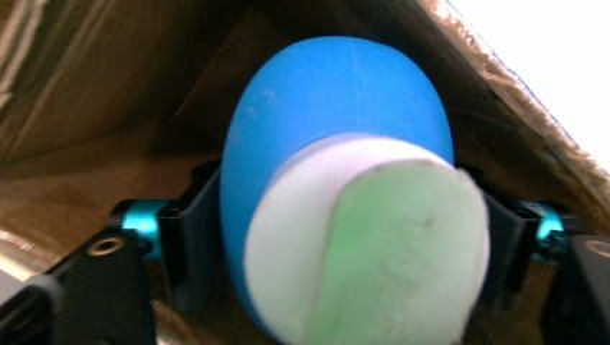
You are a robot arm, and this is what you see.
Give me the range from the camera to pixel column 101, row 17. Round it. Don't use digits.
three inches
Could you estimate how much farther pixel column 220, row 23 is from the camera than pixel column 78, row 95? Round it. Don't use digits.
four inches
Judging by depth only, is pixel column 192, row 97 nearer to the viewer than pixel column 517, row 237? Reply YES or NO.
NO
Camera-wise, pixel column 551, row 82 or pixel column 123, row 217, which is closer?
pixel column 123, row 217
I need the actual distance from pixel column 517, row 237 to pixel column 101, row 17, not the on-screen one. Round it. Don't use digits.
five inches
